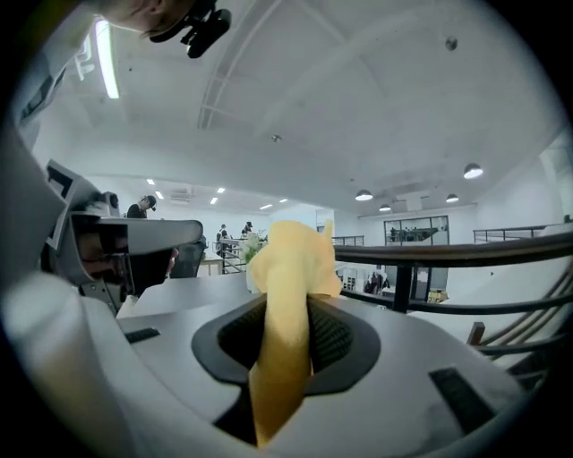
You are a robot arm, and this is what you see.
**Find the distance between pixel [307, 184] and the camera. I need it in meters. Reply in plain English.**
From the viewpoint of this photo, pixel [307, 184] is 3.977 meters away.

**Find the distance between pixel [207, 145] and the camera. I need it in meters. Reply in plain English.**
From the viewpoint of this photo, pixel [207, 145] is 2.357 meters away.

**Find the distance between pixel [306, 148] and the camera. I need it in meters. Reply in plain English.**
From the viewpoint of this photo, pixel [306, 148] is 3.326 meters away.

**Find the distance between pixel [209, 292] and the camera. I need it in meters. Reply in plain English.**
From the viewpoint of this photo, pixel [209, 292] is 0.670 meters away.

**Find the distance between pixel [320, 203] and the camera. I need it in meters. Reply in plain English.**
From the viewpoint of this photo, pixel [320, 203] is 4.476 meters away.

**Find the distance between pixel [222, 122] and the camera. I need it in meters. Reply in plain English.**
From the viewpoint of this photo, pixel [222, 122] is 2.322 meters away.

